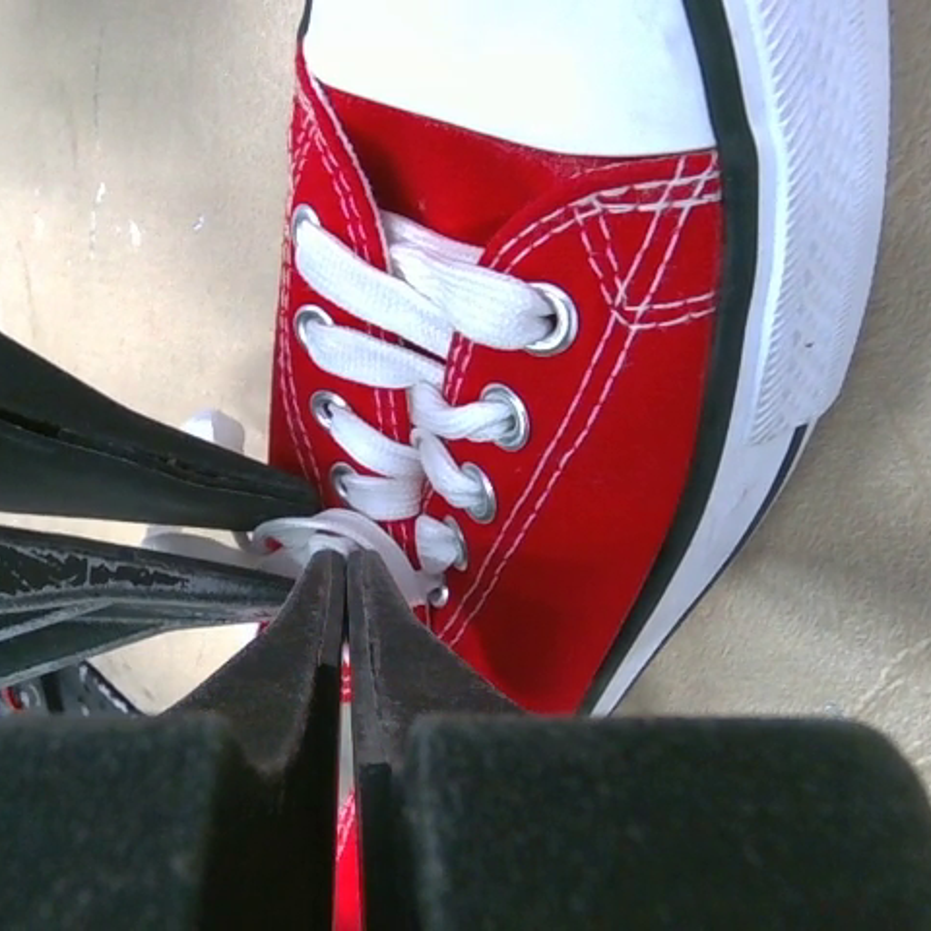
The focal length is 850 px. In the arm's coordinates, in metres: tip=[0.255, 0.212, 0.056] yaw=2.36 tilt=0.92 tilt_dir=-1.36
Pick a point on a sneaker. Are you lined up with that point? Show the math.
Sneaker: at (594, 169)
Going straight down, the gripper lands at: (514, 487)
Offset right in the picture ≈ 0.039 m
Offset up in the picture ≈ 0.068 m
Picture right, in the arm's axes = (cos(yaw), sin(yaw)) = (cos(2.36), sin(2.36)) = (-0.710, 0.704)
Picture up, in the arm's axes = (-sin(yaw), cos(yaw)) = (-0.704, -0.710)
Move = offset right * picture right + offset up * picture up = 0.039 * (-0.710, 0.704) + 0.068 * (-0.704, -0.710) = (-0.076, -0.021) m
New position = tip + move = (0.255, 0.212) + (-0.076, -0.021) = (0.179, 0.191) m
Length of the move = sqrt((-0.076)^2 + (-0.021)^2) = 0.079 m
Lined up (within 0.02 m)? 0.079 >= 0.02, so no
